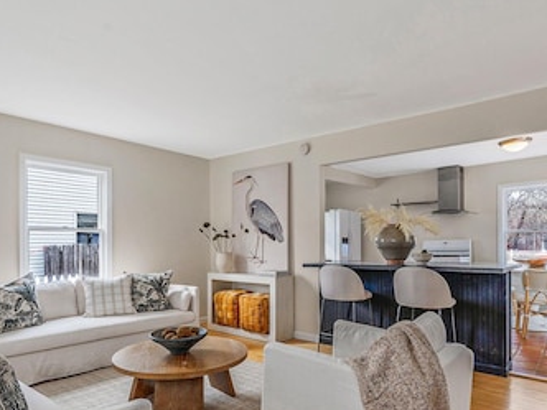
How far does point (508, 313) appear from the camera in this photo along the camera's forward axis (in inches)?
130

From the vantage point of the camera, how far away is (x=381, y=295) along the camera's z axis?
4.06 m

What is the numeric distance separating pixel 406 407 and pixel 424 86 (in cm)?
260

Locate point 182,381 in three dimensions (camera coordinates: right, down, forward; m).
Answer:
(-0.58, 1.14, 2.46)

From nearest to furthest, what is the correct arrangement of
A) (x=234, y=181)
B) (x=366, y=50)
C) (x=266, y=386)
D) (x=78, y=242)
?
(x=266, y=386)
(x=366, y=50)
(x=78, y=242)
(x=234, y=181)

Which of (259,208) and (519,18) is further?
(259,208)

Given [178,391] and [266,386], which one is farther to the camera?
[178,391]

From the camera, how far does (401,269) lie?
339 cm

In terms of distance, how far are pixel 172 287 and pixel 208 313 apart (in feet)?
3.41

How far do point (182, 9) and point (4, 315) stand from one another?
9.27ft

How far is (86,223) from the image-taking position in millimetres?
4551

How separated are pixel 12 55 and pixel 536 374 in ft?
15.5

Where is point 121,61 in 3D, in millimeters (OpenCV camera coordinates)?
(-1044, -965, 2873)

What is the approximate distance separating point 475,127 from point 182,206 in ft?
12.0

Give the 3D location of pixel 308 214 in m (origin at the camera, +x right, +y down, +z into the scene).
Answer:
(0.43, 0.15, 4.69)

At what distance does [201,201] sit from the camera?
573cm

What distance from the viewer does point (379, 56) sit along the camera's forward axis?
109 inches

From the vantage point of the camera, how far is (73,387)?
121 inches

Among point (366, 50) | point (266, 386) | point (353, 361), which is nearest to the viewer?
point (353, 361)

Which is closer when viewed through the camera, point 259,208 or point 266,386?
point 266,386

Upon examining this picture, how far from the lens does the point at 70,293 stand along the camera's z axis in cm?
398

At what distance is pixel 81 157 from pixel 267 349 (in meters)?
3.60

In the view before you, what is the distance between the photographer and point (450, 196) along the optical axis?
633 centimetres
